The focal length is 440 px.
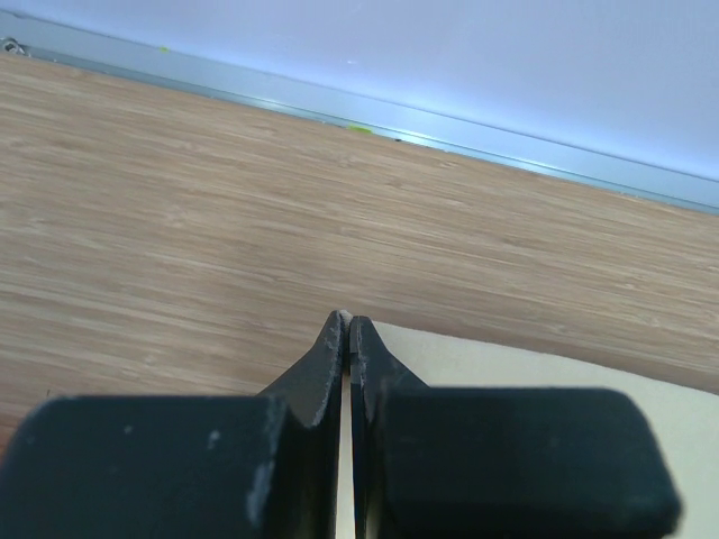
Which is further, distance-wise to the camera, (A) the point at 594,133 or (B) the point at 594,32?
(A) the point at 594,133

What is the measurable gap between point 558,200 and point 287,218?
0.182m

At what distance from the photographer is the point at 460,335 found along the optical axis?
0.870 ft

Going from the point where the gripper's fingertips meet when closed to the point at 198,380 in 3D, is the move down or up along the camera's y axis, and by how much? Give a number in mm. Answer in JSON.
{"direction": "down", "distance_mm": 42}

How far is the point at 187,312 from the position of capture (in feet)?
0.826

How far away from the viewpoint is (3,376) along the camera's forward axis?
0.233 m

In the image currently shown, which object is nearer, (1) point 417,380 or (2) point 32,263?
(1) point 417,380

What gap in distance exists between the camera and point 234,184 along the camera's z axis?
27.5cm

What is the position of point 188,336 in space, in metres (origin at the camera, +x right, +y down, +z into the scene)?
(-0.097, 0.036, 0.249)

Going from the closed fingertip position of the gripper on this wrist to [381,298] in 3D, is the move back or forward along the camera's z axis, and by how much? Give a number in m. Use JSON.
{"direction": "forward", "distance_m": 0.117}

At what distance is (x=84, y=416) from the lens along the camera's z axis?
0.033 meters

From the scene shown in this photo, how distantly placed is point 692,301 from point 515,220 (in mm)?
129

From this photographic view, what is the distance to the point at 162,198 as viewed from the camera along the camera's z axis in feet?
0.879

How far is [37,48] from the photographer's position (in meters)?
0.302

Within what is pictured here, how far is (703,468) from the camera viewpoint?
0.257 m

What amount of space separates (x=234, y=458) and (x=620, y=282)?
1.019ft

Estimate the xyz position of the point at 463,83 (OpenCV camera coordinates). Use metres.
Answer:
(0.067, -0.123, 0.288)

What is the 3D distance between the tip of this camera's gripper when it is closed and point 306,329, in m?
0.112

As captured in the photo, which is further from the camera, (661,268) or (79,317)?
(661,268)

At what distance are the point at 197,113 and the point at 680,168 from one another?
0.345m

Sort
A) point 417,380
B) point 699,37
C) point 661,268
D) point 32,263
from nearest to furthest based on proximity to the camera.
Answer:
point 417,380
point 699,37
point 32,263
point 661,268

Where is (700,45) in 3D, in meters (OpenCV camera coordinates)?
(0.178, -0.118, 0.228)

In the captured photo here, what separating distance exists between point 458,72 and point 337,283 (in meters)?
0.154

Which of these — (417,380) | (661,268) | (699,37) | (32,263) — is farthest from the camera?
(661,268)

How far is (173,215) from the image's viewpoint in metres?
0.266

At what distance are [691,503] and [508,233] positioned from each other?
0.617 feet

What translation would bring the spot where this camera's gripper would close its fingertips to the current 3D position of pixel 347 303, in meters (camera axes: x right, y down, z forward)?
(-0.004, 0.001, 0.114)
